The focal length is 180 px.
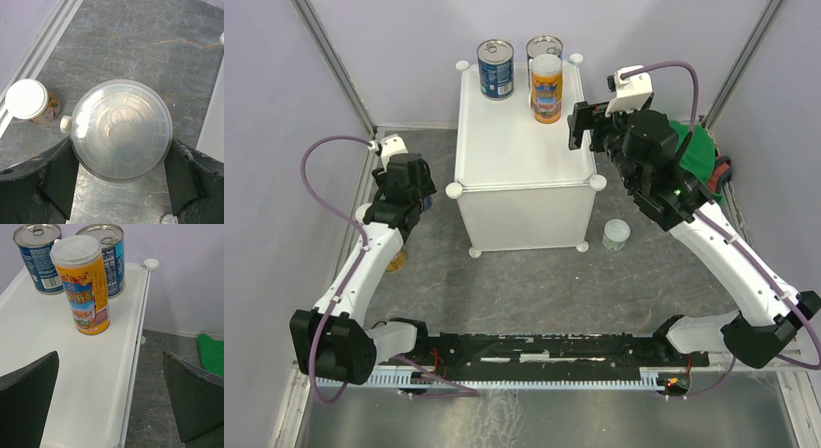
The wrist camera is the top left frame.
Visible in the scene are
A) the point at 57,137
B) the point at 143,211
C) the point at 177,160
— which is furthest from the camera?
the point at 57,137

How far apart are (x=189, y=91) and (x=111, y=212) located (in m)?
0.275

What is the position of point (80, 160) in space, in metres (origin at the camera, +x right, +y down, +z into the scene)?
(-0.021, 0.032, 0.120)

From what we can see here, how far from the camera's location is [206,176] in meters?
0.062

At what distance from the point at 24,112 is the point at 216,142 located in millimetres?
302

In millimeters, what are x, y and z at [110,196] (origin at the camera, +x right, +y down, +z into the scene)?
(-3, 152, 328)

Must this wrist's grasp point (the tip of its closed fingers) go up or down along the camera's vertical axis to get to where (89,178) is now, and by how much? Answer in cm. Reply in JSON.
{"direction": "down", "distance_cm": 10.2}

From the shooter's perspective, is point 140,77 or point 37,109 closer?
point 37,109

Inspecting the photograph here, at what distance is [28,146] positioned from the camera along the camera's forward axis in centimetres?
35.3

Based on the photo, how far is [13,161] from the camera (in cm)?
34.8

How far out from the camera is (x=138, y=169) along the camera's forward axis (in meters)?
0.116

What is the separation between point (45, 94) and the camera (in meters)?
0.299

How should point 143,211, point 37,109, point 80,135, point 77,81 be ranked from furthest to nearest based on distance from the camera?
point 77,81
point 143,211
point 37,109
point 80,135

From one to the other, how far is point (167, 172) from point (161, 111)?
0.044 m

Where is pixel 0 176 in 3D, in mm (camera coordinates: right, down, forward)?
(-43, 25, 72)

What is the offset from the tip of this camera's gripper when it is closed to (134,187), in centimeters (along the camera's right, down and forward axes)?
(3.2, 11.9, 18.0)

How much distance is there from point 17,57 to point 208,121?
43.0cm

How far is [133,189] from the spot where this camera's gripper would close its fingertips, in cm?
21.9

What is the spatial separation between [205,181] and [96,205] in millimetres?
305

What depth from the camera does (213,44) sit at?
1.260 ft

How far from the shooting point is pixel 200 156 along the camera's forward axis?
87 millimetres

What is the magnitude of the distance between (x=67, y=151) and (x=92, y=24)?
365 millimetres

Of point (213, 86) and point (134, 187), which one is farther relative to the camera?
point (213, 86)

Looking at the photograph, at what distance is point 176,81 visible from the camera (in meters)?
0.369

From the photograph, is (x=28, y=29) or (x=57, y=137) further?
(x=28, y=29)

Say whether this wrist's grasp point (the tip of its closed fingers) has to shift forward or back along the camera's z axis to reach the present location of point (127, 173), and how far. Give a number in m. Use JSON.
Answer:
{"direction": "back", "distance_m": 0.032}

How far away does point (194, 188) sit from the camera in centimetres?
7.2
